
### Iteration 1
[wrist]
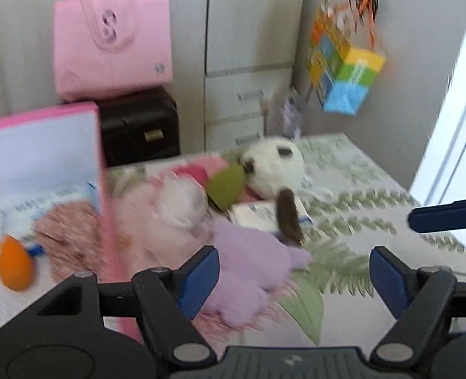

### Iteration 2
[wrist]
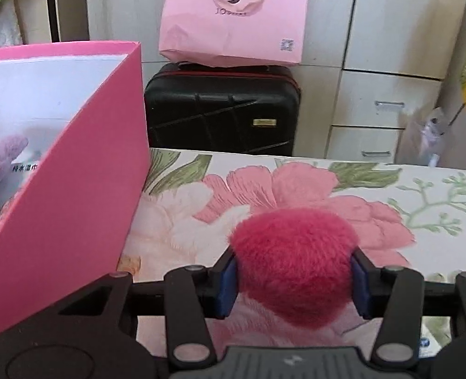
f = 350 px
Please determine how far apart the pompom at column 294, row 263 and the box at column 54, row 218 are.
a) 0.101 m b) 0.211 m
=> a
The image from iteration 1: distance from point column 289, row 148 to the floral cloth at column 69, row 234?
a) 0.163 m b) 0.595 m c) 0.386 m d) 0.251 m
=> d
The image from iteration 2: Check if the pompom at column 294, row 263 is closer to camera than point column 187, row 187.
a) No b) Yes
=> b
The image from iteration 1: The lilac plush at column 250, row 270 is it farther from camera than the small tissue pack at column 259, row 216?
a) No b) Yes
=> a
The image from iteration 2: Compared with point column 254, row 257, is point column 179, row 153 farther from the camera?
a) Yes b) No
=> a
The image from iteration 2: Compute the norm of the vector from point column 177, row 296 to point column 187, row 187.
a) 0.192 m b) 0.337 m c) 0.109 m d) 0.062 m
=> a
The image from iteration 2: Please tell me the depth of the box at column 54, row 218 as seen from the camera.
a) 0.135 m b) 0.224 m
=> a
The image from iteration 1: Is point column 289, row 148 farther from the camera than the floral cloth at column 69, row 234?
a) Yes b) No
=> a
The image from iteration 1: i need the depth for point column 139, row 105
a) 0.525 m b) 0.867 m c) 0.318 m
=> b
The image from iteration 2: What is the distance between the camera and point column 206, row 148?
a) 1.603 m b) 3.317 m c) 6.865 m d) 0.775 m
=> d
